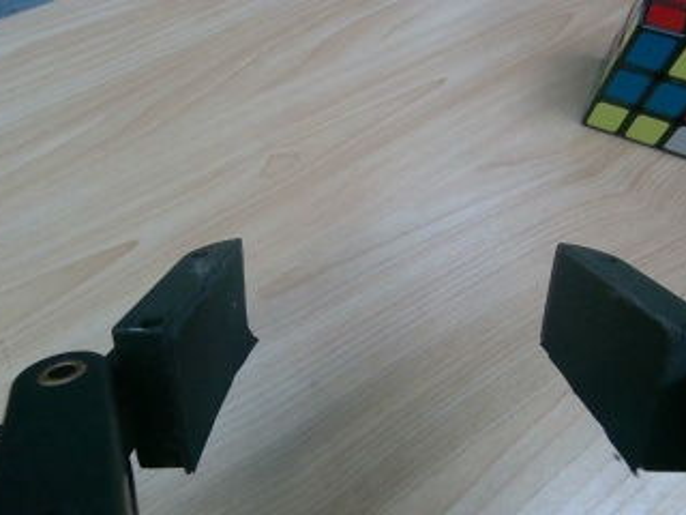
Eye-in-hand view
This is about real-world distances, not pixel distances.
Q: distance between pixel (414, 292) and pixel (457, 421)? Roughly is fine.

5 cm

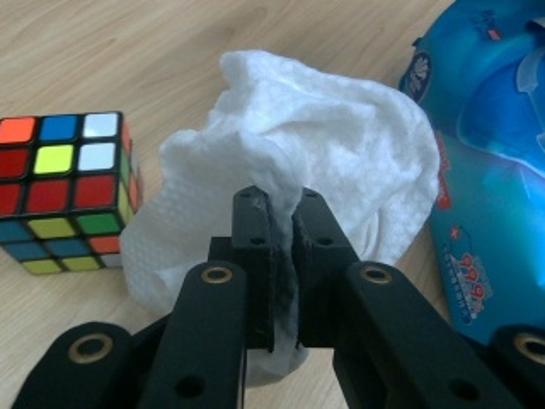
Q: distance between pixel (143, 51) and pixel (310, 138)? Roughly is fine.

23 cm

